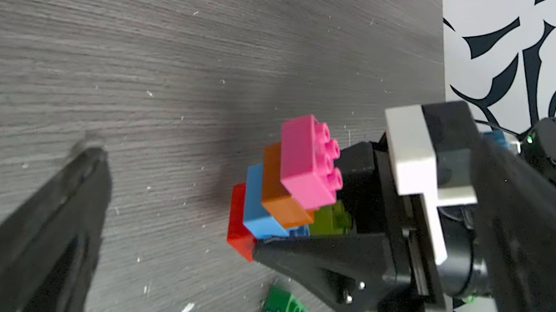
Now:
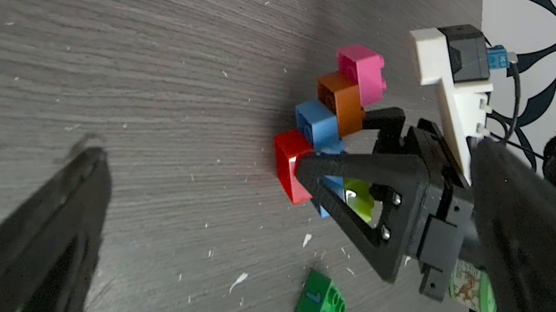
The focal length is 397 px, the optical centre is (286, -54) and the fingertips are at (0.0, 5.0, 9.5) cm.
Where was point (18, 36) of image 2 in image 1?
out of view
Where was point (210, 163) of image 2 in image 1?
[139, 192]
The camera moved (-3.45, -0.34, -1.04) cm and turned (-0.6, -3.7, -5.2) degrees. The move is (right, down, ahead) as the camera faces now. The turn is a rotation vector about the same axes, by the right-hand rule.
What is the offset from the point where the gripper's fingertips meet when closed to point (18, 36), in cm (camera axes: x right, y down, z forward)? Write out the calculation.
Same point in image 1: out of view, so can't triangulate
Depth by eye ~ 16.8 cm
Right of the camera ~ -11.4 cm
Down from the camera ~ 3.6 cm
Offset = (right, down, depth) - fingertips = (-11.4, 3.6, 16.8) - (0.0, 5.0, 9.5) = (-11.4, -1.4, 7.3) cm
Is that point where the fingertips would close? no
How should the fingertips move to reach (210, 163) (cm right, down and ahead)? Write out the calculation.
Same point in image 1: (139, 192)
Lens distortion: small
Without the rotation = (139, 192) rotated by (0.6, 3.7, 5.2) degrees = (148, 168)
Parallax in x = 148 - 210 = -62 px
Pixels from centre = 148 - 286 = -138 px
Depth = (focal length * move right - pixels from centre * move ahead) / parallax = (397 * (-3.45) - (-138) * (-1.04)) / (-62) = (-1369.65 - 143.52) / (-62) = -1513.17 / (-62) = 24.4 cm
Right of the camera ~ -4.7 cm
Down from the camera ~ 12.5 cm
Offset = (right, down, depth) - fingertips = (-4.7, 12.5, 24.4) - (0.0, 5.0, 9.5) = (-4.7, 7.5, 14.9) cm
Is that point where the fingertips would close? no
